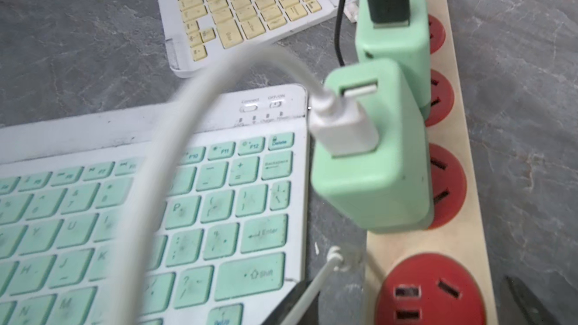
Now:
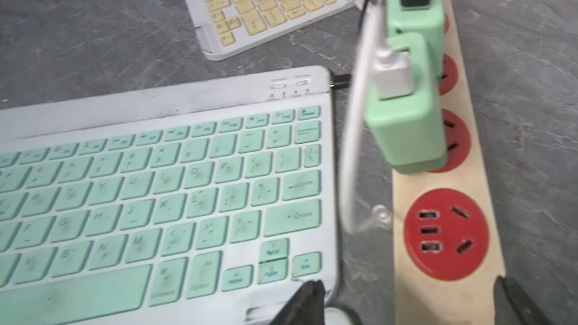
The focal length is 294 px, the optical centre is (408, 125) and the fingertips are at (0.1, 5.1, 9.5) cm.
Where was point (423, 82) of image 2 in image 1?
[390, 131]
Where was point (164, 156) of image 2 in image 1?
[111, 194]
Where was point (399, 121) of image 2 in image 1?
[357, 188]
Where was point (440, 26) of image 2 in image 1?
[423, 47]
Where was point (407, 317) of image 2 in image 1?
out of view
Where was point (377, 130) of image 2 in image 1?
[331, 198]
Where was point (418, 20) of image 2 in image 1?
[393, 41]
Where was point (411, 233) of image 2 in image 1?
[384, 318]
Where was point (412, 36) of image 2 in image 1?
[381, 64]
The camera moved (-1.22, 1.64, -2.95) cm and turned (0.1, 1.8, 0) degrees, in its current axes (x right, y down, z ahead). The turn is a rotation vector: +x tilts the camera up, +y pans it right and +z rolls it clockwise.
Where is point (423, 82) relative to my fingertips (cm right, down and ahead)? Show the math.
In image 1: (390, 131)
Lens distortion: small
With the camera's turn undone = (390, 131) rotated by (-0.1, -1.8, 0) degrees = (381, 132)
Parallax in y = 132 - 82 = 50 px
Pixels from centre = 132 - 125 = 7 px
Depth = (focal length * move down - pixels from centre * move ahead) / parallax = (294 * 1.64 - 7 * (-2.95)) / 50 = (482.16 - (-20.65)) / 50 = 502.81 / 50 = 10.1 cm
Right of the camera = (x - centre x) * depth / focal length = (423 - 408) * 10.1 / 294 = 0.5 cm
Down from the camera = (y - centre y) * depth / focal length = (82 - 125) * 10.1 / 294 = -1.5 cm
Offset = (right, down, depth) - fingertips = (0.5, -1.5, 10.1) - (0.1, 5.1, 9.5) = (0.4, -6.6, 0.6) cm
Is that point where the fingertips would close? no
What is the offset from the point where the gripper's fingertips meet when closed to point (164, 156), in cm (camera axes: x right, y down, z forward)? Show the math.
In image 1: (111, 194)
Lens distortion: small
With the camera's turn undone = (111, 194) rotated by (-0.1, -1.8, 0) degrees = (92, 197)
Parallax in x = 92 - 164 = -72 px
Pixels from centre = 92 - 408 = -316 px
Depth = (focal length * move right - pixels from centre * move ahead) / parallax = (294 * (-1.22) - (-316) * (-2.95)) / (-72) = (-358.68 - 932.2) / (-72) = -1290.88 / (-72) = 17.9 cm
Right of the camera = (x - centre x) * depth / focal length = (164 - 408) * 17.9 / 294 = -14.9 cm
Down from the camera = (y - centre y) * depth / focal length = (156 - 125) * 17.9 / 294 = 1.9 cm
Offset = (right, down, depth) - fingertips = (-14.9, 1.9, 17.9) - (0.1, 5.1, 9.5) = (-15.0, -3.2, 8.4) cm
Is that point where the fingertips would close? no
